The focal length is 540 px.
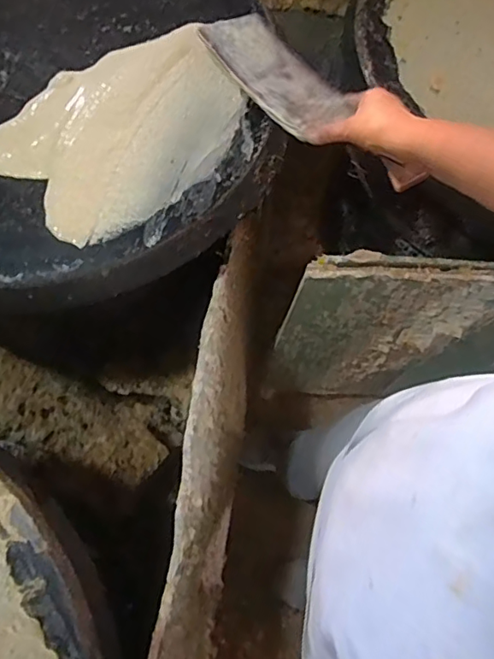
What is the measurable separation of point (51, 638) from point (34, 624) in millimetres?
18

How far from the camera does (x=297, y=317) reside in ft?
2.715

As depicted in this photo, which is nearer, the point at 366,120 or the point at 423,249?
the point at 366,120

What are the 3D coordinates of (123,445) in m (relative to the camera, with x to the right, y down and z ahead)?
(-0.213, 0.196, 0.988)

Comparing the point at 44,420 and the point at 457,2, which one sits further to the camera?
the point at 44,420

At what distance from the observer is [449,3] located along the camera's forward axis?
716 millimetres

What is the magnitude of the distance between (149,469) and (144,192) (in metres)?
0.557

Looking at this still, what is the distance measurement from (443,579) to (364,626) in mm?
79

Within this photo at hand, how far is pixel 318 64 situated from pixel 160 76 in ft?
2.286

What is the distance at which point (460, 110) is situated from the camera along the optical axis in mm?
662

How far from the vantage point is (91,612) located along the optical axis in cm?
48.9

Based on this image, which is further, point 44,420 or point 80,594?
point 44,420

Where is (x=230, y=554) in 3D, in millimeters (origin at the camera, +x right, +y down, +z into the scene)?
(-30, 439, 1143)

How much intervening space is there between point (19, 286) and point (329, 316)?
0.442 metres

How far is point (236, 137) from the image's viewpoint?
2.061ft

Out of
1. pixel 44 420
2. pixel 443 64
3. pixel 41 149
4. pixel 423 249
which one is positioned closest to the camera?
pixel 41 149

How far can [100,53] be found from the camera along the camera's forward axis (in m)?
0.640

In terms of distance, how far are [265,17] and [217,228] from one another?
308 millimetres

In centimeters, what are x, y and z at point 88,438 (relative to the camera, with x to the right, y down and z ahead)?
(-27.4, 18.4, 99.0)

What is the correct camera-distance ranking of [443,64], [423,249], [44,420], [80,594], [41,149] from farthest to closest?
[44,420] > [423,249] > [443,64] > [41,149] > [80,594]

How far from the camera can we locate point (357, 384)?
1126mm

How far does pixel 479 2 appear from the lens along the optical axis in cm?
71.7

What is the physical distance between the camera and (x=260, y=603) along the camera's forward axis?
3.683 ft
